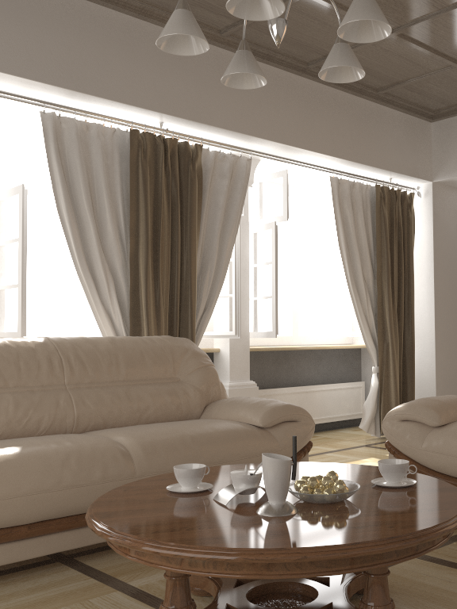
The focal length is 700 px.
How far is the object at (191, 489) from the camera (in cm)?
228.3
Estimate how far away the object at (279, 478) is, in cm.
199.3
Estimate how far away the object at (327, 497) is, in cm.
213.1
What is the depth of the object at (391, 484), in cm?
233.5
